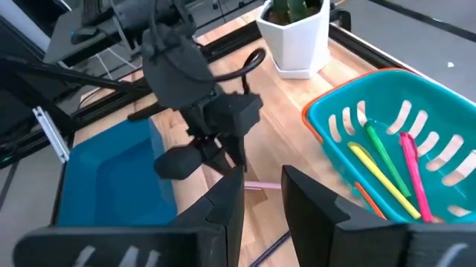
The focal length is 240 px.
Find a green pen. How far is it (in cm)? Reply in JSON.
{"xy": [367, 126], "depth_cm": 40.2}
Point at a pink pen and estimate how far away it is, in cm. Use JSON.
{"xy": [410, 152], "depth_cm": 35.5}
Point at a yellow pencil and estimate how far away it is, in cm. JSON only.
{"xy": [358, 150], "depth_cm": 38.3}
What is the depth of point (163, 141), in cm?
55.3
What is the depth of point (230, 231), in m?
0.06
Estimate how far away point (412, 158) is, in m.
0.35
